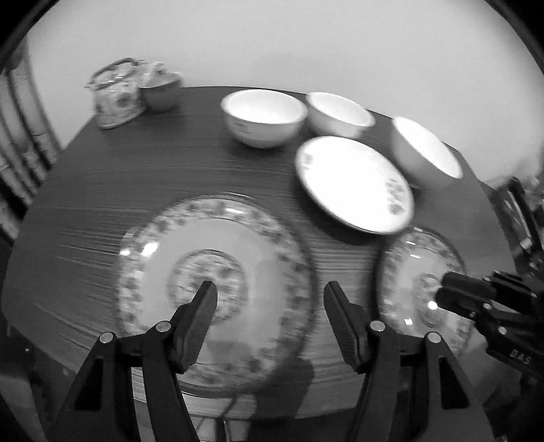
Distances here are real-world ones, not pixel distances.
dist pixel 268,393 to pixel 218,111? It comes to 17.0 in.
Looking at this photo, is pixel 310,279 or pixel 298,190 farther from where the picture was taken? Pixel 298,190 is further away.
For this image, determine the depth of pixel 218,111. Close to 13.7 in.
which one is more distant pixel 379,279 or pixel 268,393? The more distant is pixel 379,279.
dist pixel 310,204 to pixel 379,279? My estimate is 4.7 in.
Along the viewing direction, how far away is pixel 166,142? 11.1 in.
